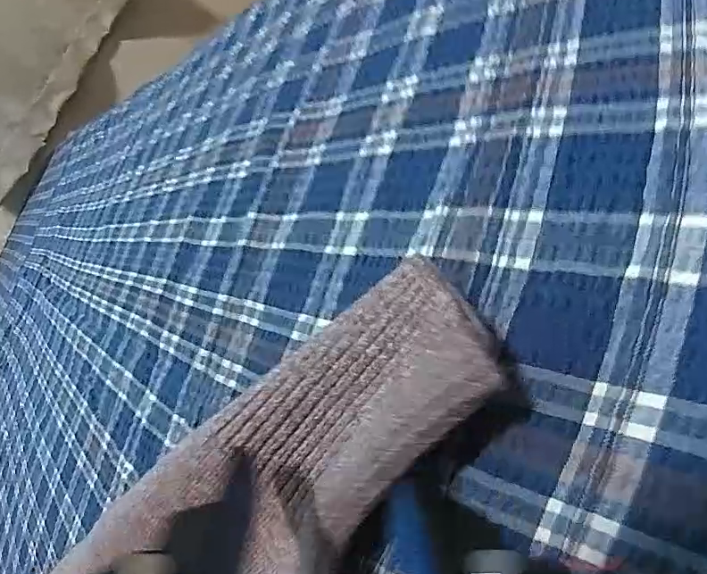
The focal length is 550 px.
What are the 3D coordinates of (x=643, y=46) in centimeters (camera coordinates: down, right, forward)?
(-7.1, 8.4, 13.3)

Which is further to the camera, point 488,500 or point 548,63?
point 548,63

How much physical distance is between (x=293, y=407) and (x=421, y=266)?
0.173ft

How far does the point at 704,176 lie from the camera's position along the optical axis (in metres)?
0.109

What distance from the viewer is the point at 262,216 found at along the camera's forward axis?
0.808 feet

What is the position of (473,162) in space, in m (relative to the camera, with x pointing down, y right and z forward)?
(-0.039, 0.037, 0.165)

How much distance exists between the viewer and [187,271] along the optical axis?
283 mm

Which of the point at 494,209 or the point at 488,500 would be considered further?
the point at 494,209

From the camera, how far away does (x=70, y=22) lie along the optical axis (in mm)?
1072

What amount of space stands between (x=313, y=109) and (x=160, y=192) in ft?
0.553

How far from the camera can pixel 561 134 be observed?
0.144 metres

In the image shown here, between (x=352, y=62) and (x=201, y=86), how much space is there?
208mm

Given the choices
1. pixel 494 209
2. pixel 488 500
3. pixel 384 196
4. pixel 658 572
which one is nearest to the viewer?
pixel 658 572

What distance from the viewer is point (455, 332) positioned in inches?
5.34

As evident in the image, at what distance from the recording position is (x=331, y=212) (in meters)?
0.208

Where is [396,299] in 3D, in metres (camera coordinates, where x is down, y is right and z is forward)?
(0.003, 0.012, 0.151)

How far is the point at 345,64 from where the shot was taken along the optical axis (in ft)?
0.809

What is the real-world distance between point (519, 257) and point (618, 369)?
42 millimetres

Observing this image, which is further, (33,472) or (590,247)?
(33,472)

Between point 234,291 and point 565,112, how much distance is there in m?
0.156

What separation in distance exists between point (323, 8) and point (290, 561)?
286 mm

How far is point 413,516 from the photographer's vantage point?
0.310ft

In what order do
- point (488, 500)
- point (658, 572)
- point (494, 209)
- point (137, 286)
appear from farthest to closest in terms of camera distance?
point (137, 286) → point (494, 209) → point (488, 500) → point (658, 572)
